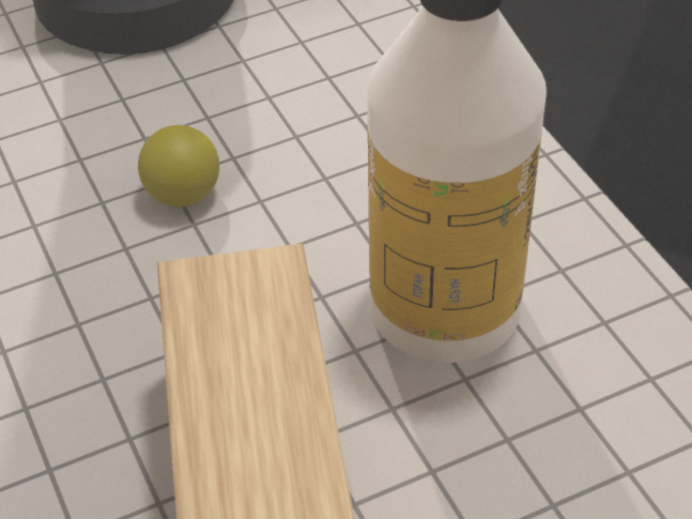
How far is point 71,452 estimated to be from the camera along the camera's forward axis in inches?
21.45

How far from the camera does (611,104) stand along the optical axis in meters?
1.717

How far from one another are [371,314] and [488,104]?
0.475ft

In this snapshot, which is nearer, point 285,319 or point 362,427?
point 285,319

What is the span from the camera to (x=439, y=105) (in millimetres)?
478

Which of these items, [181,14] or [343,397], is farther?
[181,14]

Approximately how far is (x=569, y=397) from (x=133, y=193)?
0.785 ft

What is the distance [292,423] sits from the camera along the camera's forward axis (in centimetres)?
46.9

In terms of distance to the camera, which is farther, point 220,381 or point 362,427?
point 362,427

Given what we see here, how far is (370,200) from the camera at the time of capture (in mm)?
537

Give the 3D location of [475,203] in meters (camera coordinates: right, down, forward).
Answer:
(0.050, -0.021, 0.503)

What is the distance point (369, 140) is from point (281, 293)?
0.227 ft

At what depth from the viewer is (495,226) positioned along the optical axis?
517 mm

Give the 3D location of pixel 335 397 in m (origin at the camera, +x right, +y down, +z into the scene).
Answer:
(-0.005, 0.059, 0.562)

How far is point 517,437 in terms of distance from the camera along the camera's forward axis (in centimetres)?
54.6

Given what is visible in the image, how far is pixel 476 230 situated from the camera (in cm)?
51.4

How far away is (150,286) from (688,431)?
0.248 metres
